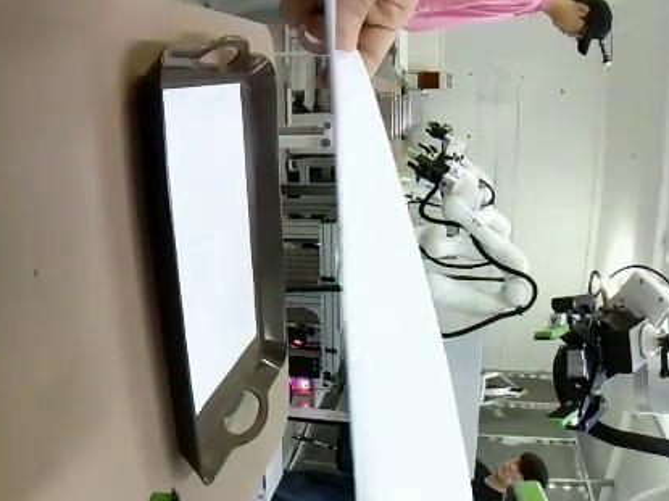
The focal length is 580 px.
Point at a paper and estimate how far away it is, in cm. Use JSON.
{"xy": [205, 134], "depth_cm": 52.6}
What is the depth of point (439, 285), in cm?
219.8
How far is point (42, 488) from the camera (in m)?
0.33
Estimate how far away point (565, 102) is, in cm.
456.9
